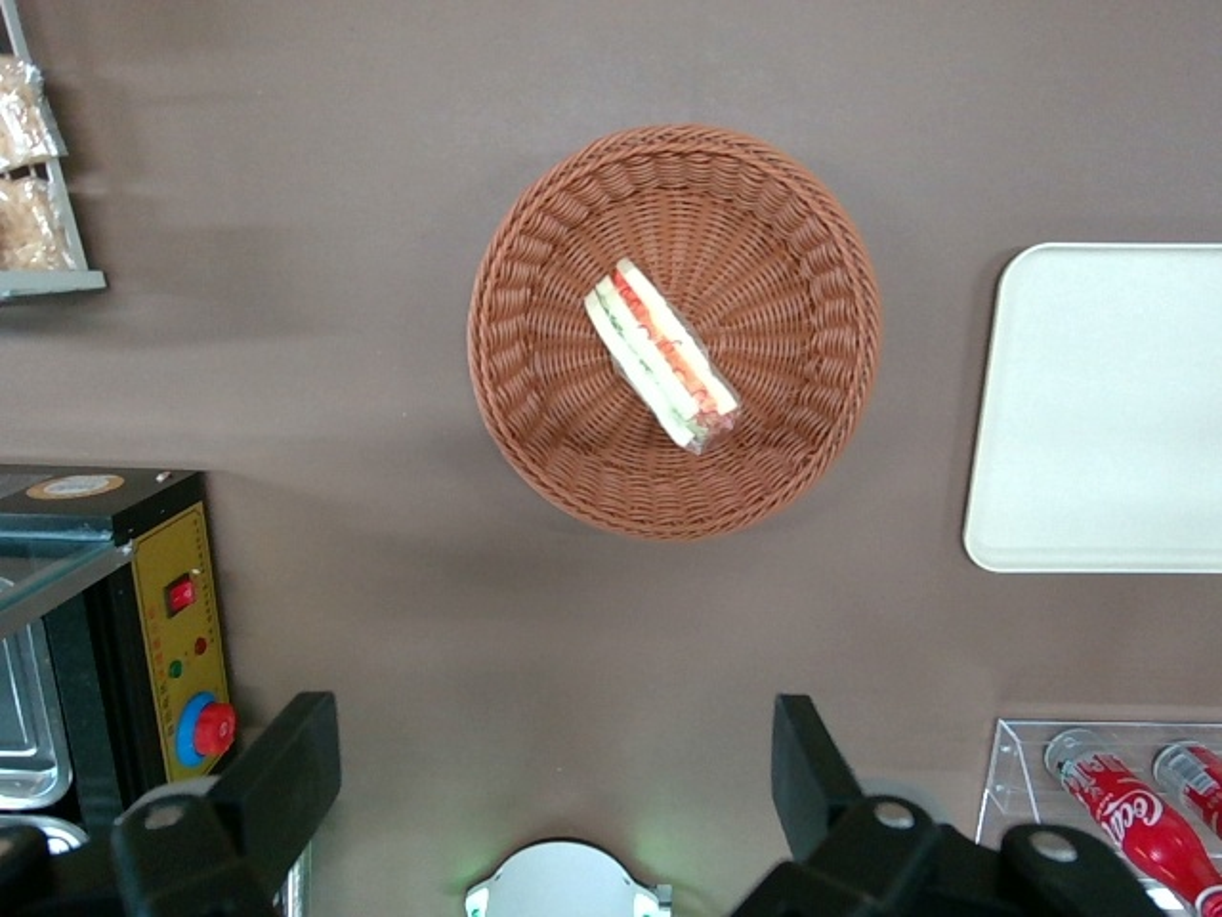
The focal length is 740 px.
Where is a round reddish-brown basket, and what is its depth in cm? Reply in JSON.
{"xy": [554, 440], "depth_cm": 58.3}
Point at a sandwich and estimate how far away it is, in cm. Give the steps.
Position in the image: (659, 358)
Edge pixels: (627, 380), (689, 333)
Size in the image = sqrt((689 - 627)^2 + (380 - 333)^2) = 78 px
Real size: about 5.3 cm
Depth = focal length * real size / size in the image = 740 * 5.3 / 78 = 50.3 cm
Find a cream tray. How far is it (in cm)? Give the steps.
Position in the image: (1110, 404)
Edge pixels: (1092, 243), (1092, 572)
Size in the image = 572 - 243 = 329 px
Real size: about 27.0 cm
Depth = focal length * real size / size in the image = 740 * 27.0 / 329 = 60.7 cm
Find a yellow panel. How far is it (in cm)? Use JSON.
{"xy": [161, 612], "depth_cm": 55.3}
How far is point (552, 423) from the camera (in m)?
0.585
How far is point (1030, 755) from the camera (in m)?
0.673
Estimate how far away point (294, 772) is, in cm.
12.8
